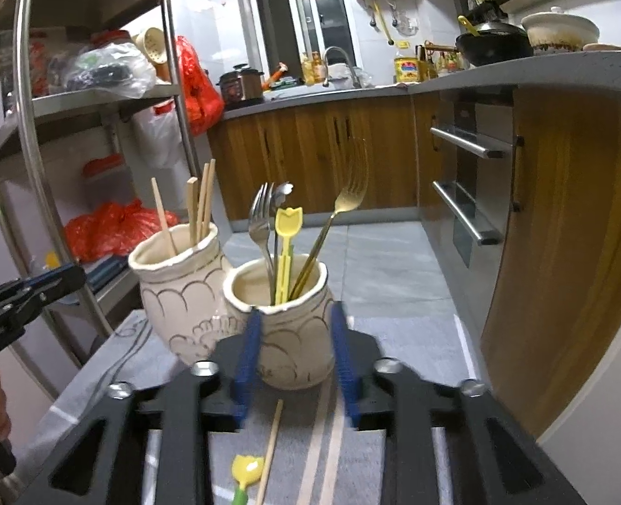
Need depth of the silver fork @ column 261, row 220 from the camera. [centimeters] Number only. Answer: 24.2
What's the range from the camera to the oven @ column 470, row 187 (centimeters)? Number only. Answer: 72.0
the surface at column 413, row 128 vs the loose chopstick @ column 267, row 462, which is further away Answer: surface at column 413, row 128
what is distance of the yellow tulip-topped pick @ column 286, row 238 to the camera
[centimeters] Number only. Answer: 23.1
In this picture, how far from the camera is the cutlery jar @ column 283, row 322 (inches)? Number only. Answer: 7.5
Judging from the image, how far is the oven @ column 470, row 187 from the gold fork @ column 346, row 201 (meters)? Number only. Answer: 0.675
